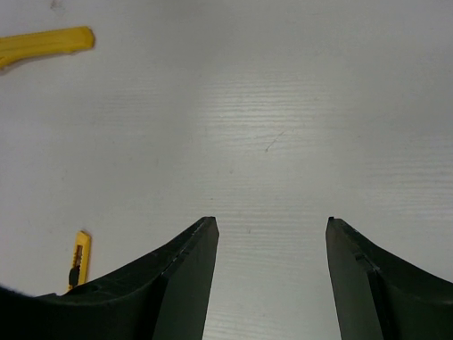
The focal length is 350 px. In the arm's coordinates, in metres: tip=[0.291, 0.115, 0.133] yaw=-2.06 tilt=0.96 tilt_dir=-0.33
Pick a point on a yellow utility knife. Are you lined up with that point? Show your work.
Yellow utility knife: at (6, 50)
Where the gripper would land, going straight down: (311, 216)
Offset right in the image: about -0.302 m
Offset up in the image: about 0.167 m
Image right, in the arm's axes = (cos(yaw), sin(yaw)) = (cos(-2.06), sin(-2.06)) = (-0.470, -0.883)
Image up, in the arm's axes = (-sin(yaw), cos(yaw)) = (0.883, -0.470)
Move = offset right * image right + offset up * image up = -0.302 * (-0.470, -0.883) + 0.167 * (0.883, -0.470) = (0.289, 0.188) m
Target = tip + move = (0.291, 0.115) + (0.289, 0.188) = (0.580, 0.303) m
Length of the move = sqrt(0.289^2 + 0.188^2) = 0.345 m
Lined up (within 0.02 m)? 0.345 >= 0.02, so no
